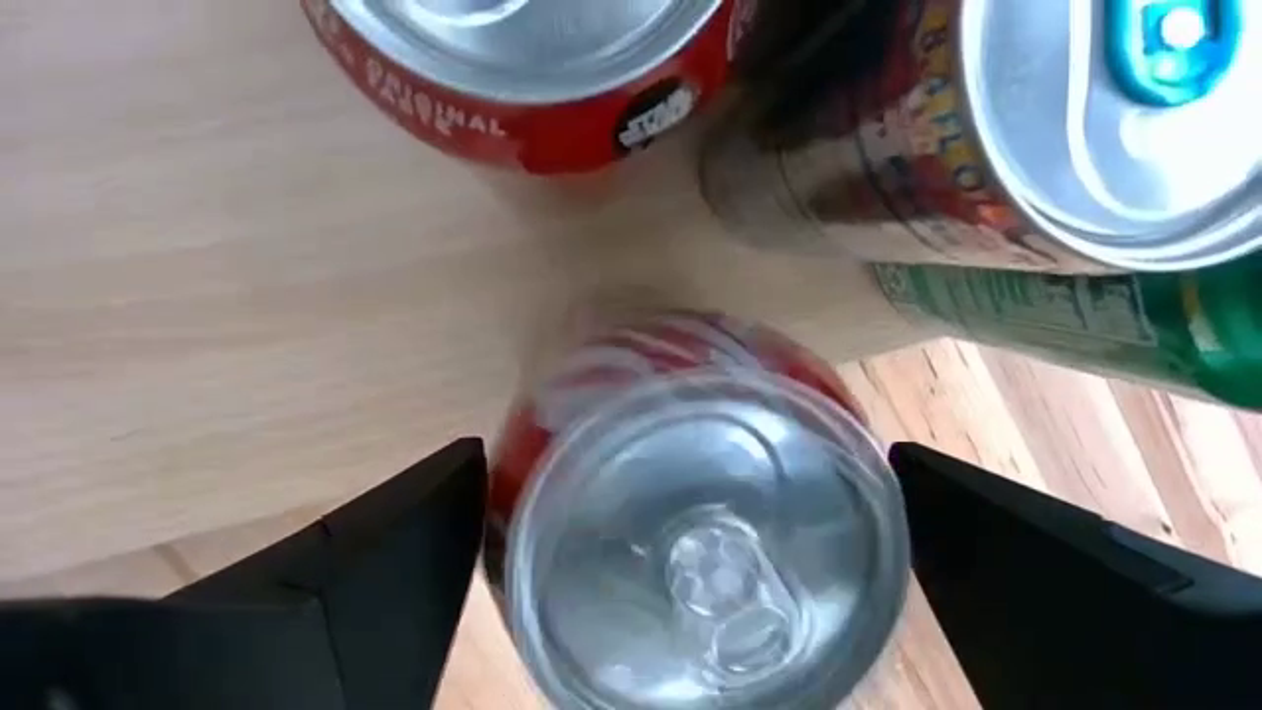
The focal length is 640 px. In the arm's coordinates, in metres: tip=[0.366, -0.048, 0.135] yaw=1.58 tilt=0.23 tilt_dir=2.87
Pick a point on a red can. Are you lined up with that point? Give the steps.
Red can: at (701, 553)
Spot straight below the gripper: (704, 463)
Offset right in the picture ≈ -0.005 m
Offset up in the picture ≈ -0.003 m
Picture right, in the arm's axes = (cos(yaw), sin(yaw)) = (cos(1.58), sin(1.58)) = (-0.009, 1.000)
Picture up, in the arm's axes = (-sin(yaw), cos(yaw)) = (-1.000, -0.009)
Move = offset right × picture right + offset up × picture up = -0.005 × (-0.009, 1.000) + (-0.003) × (-1.000, -0.009) = (0.003, -0.005) m
New position = tip + move = (0.366, -0.048) + (0.003, -0.005) = (0.369, -0.053) m
Distance to move = √(0.003² + (-0.005)²) = 0.006 m
Lined up (within 0.02 m)? 0.006 < 0.02, so yes
